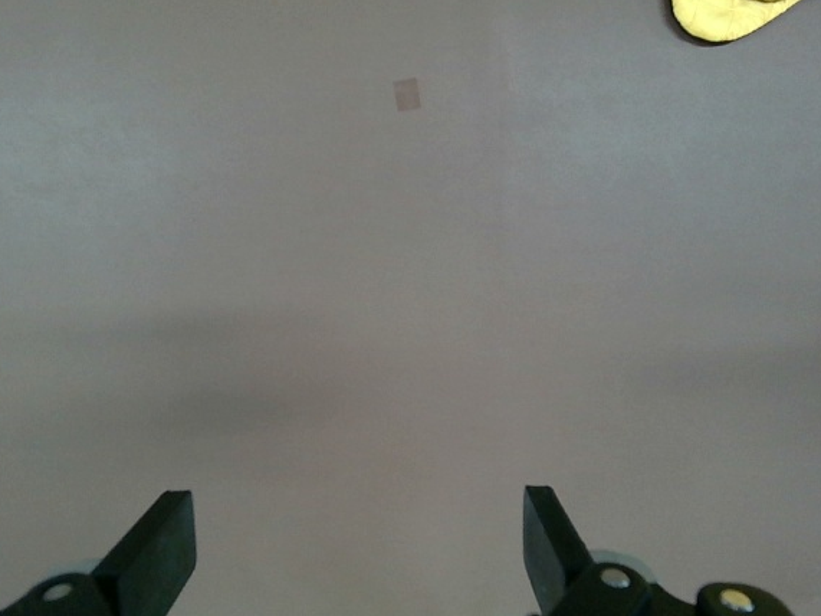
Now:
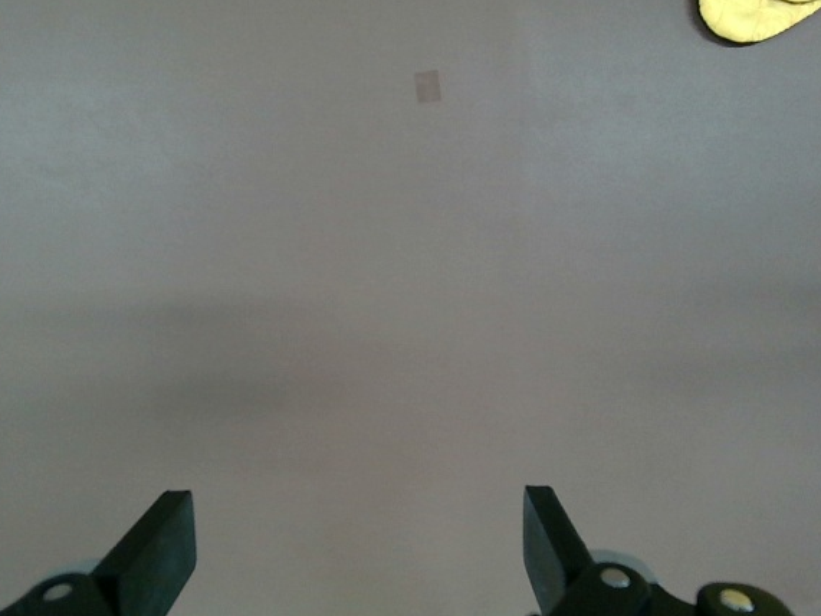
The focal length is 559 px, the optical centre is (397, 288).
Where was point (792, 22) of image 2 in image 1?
[765, 20]
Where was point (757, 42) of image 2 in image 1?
[731, 41]
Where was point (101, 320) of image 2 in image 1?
[90, 335]
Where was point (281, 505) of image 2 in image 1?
[275, 516]
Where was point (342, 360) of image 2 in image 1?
[332, 369]
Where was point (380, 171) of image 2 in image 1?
[363, 180]
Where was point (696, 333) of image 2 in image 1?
[684, 331]
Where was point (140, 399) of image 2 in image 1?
[131, 413]
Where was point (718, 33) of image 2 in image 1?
[692, 33]
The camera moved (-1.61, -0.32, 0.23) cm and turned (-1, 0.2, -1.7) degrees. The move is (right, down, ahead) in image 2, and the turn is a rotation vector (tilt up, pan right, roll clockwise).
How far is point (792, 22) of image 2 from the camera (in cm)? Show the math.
Match in image 1: (765, 20)
Lens distortion: small
Without the rotation = (765, 20) rotated by (1, -0.2, 1.7) degrees = (773, 20)
Disparity in x = 773 − 792 = -19 px
Pixels from centre = 773 − 397 = 376 px
Depth = (focal length × move right − pixels from centre × move ahead) ÷ disparity = (559 × (-1.61) − 376 × 0.23) ÷ (-19) = (-899.99 − 86.48) ÷ (-19) = -986.47 ÷ (-19) = 51.9 cm
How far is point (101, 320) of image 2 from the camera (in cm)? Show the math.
Match in image 1: (90, 335)
Lens distortion: small
Without the rotation = (90, 335) rotated by (1, -0.2, 1.7) degrees = (87, 316)
Disparity in x = 87 − 101 = -14 px
Pixels from centre = 87 − 397 = -310 px
Depth = (focal length × move right − pixels from centre × move ahead) ÷ disparity = (559 × (-1.61) − (-310) × 0.23) ÷ (-14) = (-899.99 − (-71.3)) ÷ (-14) = -828.69 ÷ (-14) = 59.2 cm
